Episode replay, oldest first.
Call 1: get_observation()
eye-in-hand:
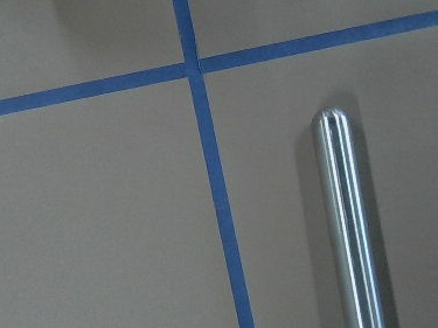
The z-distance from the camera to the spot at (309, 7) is 35.9 centimeters.
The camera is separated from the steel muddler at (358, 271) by 33.8 centimeters.
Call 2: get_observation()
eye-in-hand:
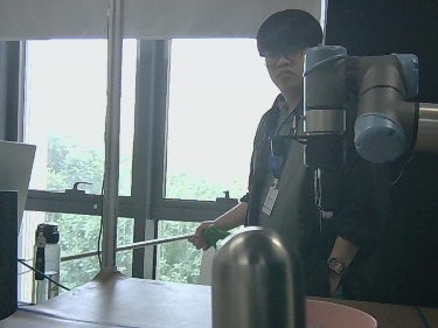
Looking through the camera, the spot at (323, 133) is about 99.9 centimeters away.
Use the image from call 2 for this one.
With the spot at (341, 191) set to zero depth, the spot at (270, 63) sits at 65.6 centimeters.
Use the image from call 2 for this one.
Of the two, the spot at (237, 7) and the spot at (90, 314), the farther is the spot at (237, 7).
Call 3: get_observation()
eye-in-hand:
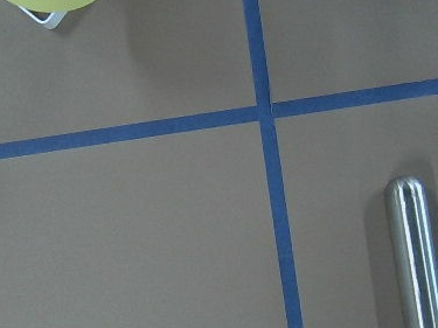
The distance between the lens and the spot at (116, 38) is 35.2 centimeters.
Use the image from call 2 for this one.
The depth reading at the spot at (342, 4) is 273.7 centimeters.
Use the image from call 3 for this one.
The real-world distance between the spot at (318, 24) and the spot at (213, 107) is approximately 8.5 centimeters.
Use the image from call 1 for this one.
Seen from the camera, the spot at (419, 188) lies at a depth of 35.6 centimeters.
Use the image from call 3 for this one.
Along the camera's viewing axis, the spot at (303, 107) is 34.8 centimeters out.
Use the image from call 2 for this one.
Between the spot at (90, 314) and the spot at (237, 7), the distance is 221.4 centimeters.
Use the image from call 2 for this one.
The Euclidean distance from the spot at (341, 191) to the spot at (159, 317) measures 44.1 centimeters.
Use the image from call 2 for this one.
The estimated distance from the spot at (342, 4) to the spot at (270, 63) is 126.9 centimeters.
